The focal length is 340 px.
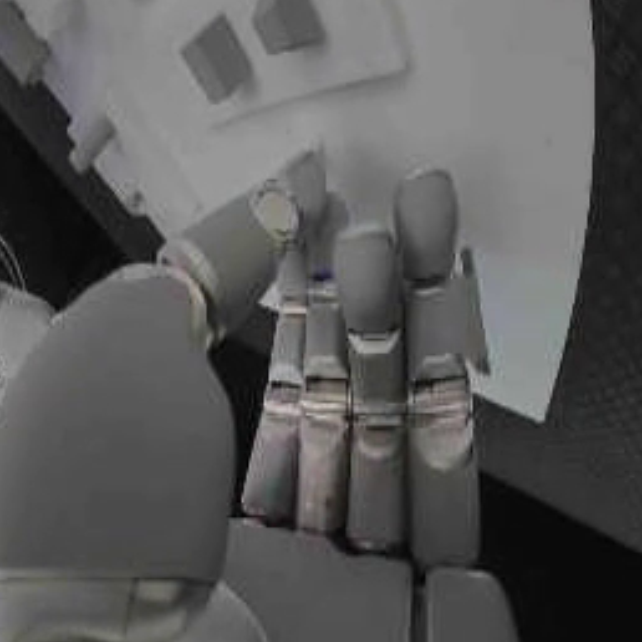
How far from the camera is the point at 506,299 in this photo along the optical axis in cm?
13.9

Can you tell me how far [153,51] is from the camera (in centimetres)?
12.8

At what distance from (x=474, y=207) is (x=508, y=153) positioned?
0.025 metres

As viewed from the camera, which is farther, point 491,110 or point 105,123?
point 105,123

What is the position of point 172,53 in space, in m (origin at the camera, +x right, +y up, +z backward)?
(-0.062, 0.100, -0.125)

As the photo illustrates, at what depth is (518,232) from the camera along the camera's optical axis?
0.114 metres

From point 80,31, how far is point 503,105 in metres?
0.229

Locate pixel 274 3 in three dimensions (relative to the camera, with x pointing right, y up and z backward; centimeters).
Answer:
(-0.8, 6.7, -7.4)

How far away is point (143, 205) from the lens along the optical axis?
0.274m

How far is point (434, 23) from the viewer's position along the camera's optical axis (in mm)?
80

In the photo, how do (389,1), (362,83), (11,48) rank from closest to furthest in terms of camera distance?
(389,1)
(362,83)
(11,48)

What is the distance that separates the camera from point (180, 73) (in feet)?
0.437

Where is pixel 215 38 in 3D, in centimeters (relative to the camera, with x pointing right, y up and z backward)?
(-3.2, 8.0, -9.8)

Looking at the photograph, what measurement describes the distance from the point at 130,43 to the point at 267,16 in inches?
4.69

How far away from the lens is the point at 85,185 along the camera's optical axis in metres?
0.413

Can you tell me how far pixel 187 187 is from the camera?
22.1 cm

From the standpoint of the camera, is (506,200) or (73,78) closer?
(506,200)

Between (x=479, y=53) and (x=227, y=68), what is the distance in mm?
82

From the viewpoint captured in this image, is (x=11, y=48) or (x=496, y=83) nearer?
(x=496, y=83)

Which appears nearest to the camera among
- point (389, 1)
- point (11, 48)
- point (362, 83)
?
point (389, 1)

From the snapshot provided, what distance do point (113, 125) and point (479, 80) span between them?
0.223 m

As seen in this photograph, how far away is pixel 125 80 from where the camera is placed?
163 millimetres

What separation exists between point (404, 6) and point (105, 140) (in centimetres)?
20.8
